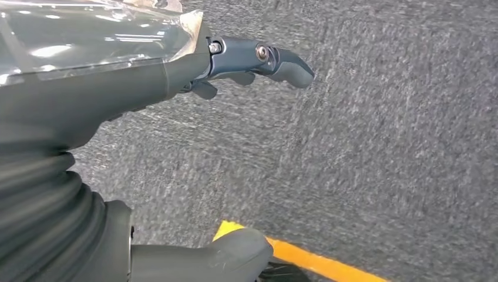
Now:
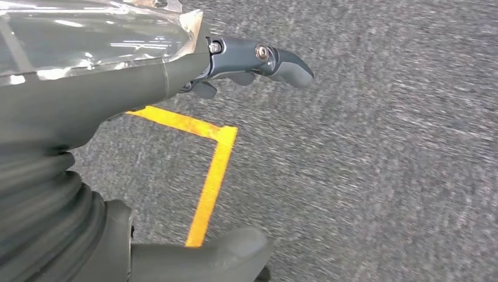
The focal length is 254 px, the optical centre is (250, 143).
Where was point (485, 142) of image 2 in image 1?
out of view
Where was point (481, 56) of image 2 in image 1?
out of view
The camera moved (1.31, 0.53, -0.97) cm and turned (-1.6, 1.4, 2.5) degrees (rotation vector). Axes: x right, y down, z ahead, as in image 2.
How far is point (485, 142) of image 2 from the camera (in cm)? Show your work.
Match in image 1: out of view, so can't triangulate
Estimated depth ≈ 39.8 cm
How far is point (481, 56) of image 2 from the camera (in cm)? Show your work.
Match in image 1: out of view, so can't triangulate
Estimated depth ≈ 39.6 cm
